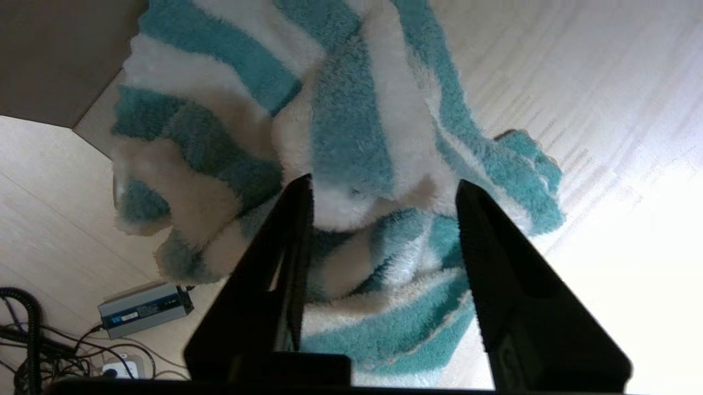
**how far apart the surface at <124, 48> and the cloth seen at <351, 137>
Use cm. Format: JSON**
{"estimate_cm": 15.9}

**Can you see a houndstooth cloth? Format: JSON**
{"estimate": false}

